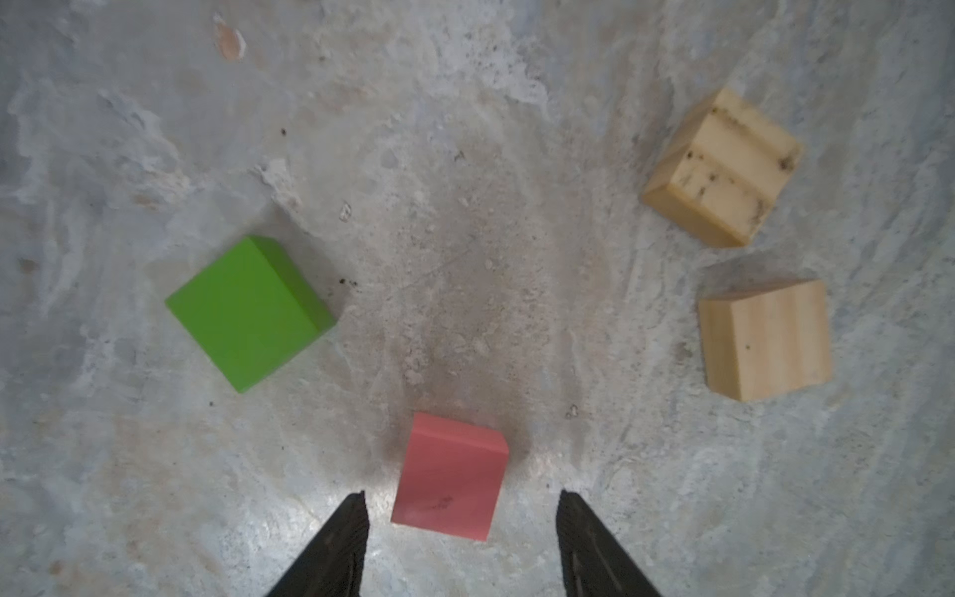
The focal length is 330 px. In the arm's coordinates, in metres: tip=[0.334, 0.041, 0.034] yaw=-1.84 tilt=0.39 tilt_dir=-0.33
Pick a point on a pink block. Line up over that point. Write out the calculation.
Pink block: pixel (455, 458)
Spot straight below the gripper: (455, 498)
Gap right in the picture ≈ 0.000 m
Gap up in the picture ≈ 0.011 m
Picture right, in the arm's axes = (cos(yaw), sin(yaw)) = (cos(-1.84), sin(-1.84)) = (-0.266, -0.964)
Picture up, in the arm's axes = (-sin(yaw), cos(yaw)) = (0.964, -0.266)
Move = gap right × picture right + gap up × picture up = 0.000 × (-0.266, -0.964) + 0.011 × (0.964, -0.266) = (0.011, -0.003) m
New position = tip + move = (0.334, 0.041) + (0.011, -0.003) = (0.345, 0.038) m
Distance to move = √(0.011² + (-0.003)²) = 0.011 m
Lined up before the move (within 0.02 m)? 0.011 < 0.02, so yes
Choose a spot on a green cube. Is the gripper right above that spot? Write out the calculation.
Green cube: pixel (250, 309)
Spot straight below the gripper: (455, 498)
Gap right in the picture ≈ -0.055 m
Gap up in the picture ≈ 0.053 m
Picture right, in the arm's axes = (cos(yaw), sin(yaw)) = (cos(-1.84), sin(-1.84)) = (-0.266, -0.964)
Picture up, in the arm's axes = (-sin(yaw), cos(yaw)) = (0.964, -0.266)
Move = gap right × picture right + gap up × picture up = -0.055 × (-0.266, -0.964) + 0.053 × (0.964, -0.266) = (0.066, 0.039) m
New position = tip + move = (0.334, 0.041) + (0.066, 0.039) = (0.400, 0.080) m
Distance to move = √(0.066² + 0.039²) = 0.077 m
Lined up (within 0.02 m)? 0.077 ≥ 0.02, so no
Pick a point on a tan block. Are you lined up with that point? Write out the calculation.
Tan block: pixel (764, 328)
Spot straight below the gripper: (455, 498)
Gap right in the picture ≈ 0.093 m
Gap up in the picture ≈ 0.047 m
Picture right, in the arm's axes = (cos(yaw), sin(yaw)) = (cos(-1.84), sin(-1.84)) = (-0.266, -0.964)
Picture up, in the arm's axes = (-sin(yaw), cos(yaw)) = (0.964, -0.266)
Move = gap right × picture right + gap up × picture up = 0.093 × (-0.266, -0.964) + 0.047 × (0.964, -0.266) = (0.021, -0.102) m
New position = tip + move = (0.334, 0.041) + (0.021, -0.102) = (0.355, -0.061) m
Distance to move = √(0.021² + (-0.102)²) = 0.104 m
Lined up (within 0.02 m)? 0.104 ≥ 0.02, so no
